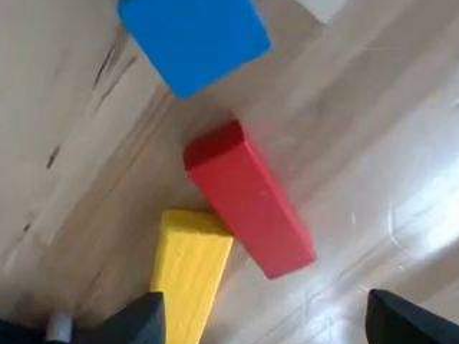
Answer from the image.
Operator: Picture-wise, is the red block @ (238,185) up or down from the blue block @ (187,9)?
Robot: down
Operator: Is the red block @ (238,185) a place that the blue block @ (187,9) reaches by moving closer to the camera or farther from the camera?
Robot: farther
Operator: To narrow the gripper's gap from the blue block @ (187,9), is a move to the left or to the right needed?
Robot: left
